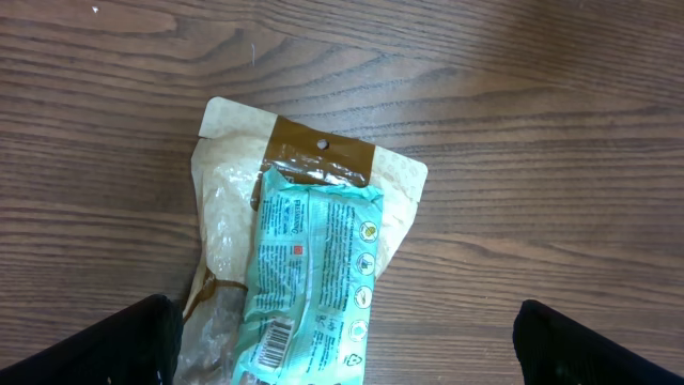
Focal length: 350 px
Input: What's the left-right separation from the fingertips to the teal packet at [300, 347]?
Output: 2.3 centimeters left
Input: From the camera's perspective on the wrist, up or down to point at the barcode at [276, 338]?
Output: down
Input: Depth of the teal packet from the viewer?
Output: 19.7 centimeters
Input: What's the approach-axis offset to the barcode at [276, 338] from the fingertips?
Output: 7.0 centimeters
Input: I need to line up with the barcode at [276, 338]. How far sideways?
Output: 3.7 centimeters left
